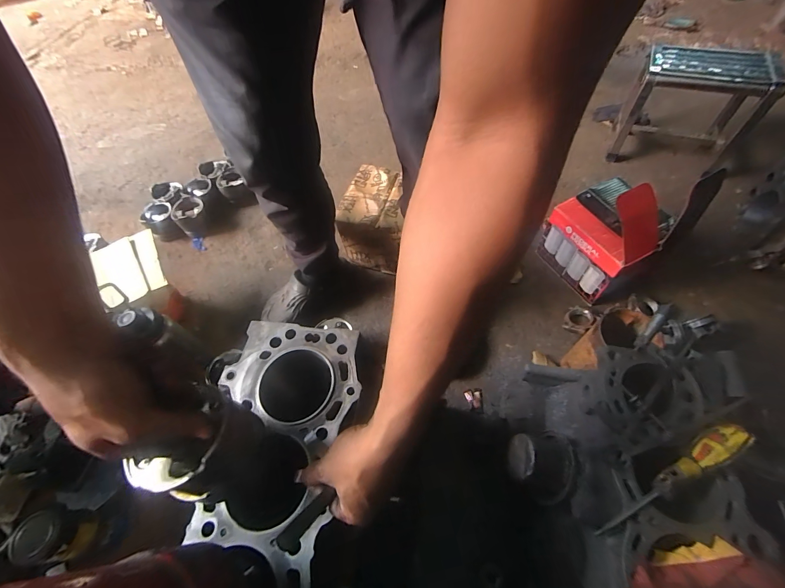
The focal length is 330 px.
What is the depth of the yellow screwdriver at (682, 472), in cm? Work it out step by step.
Opposite edges: (595, 534), (753, 435)
Actual size parallel to the image plane: about 19.9 cm
Size in the image = sqrt((753 - 595)^2 + (534 - 435)^2) = 186 px
Depth = focal length * actual size / size in the image = 330 * 19.9 / 186 = 35.3 cm
